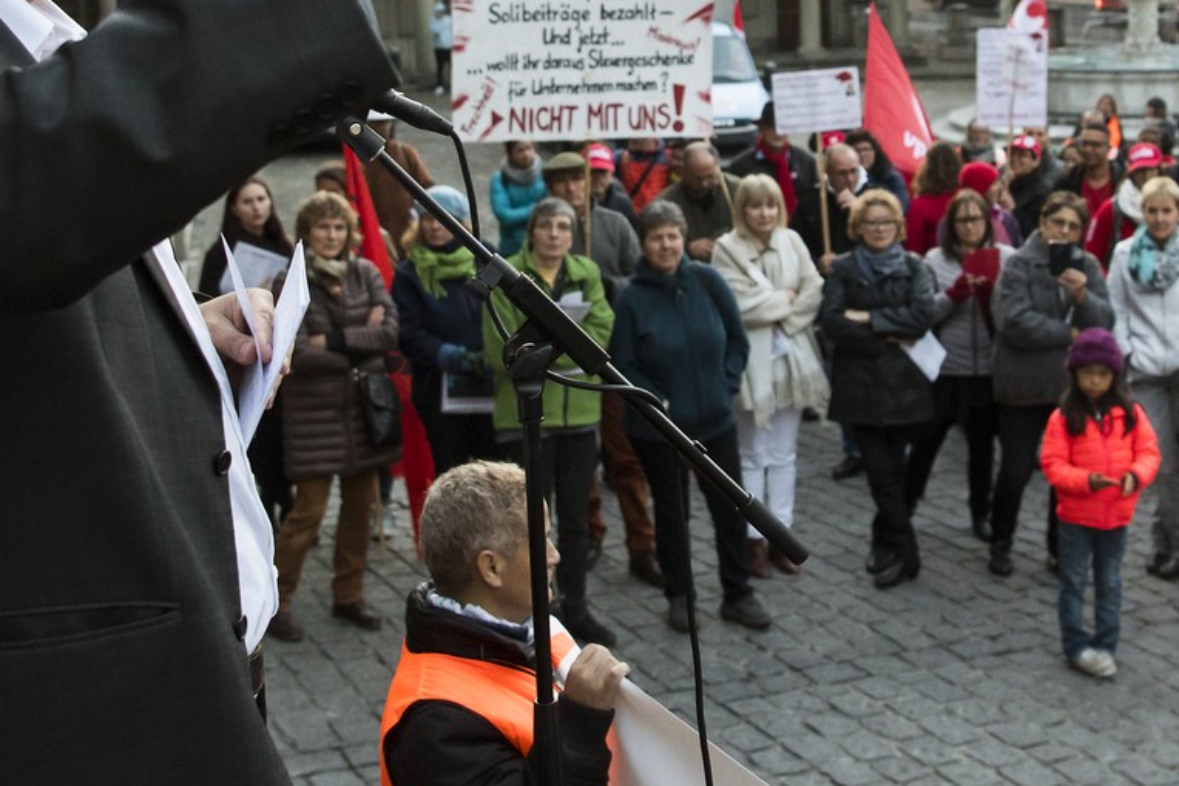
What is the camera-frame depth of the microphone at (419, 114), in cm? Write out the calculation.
Edges: (372, 105), (457, 137)
Real size across the view ≈ 9.9 cm
Apparent size = √((457 - 372)² + (137 - 105)²) = 91 px
Focal length ≈ 2040 px
Depth = focal length × real size / apparent size = 2040 × 9.9 / 91 = 221.9 cm
